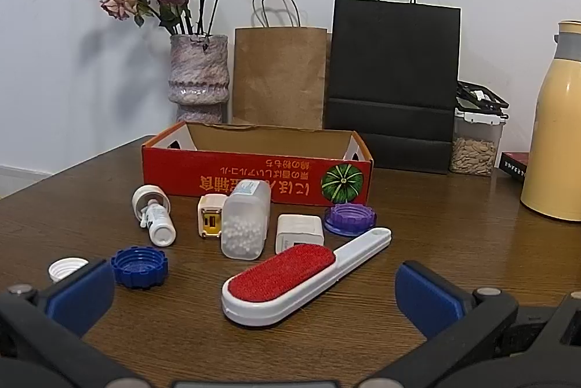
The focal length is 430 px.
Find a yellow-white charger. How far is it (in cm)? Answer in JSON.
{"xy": [210, 217], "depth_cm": 48.1}
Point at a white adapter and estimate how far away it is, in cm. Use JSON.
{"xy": [300, 232], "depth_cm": 44.8}
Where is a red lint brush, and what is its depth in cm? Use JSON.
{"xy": [302, 277], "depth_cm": 35.5}
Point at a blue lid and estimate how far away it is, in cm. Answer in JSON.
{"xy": [140, 265], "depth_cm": 38.5}
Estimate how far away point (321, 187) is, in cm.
59.4
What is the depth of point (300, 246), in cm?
41.1
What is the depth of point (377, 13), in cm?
77.4
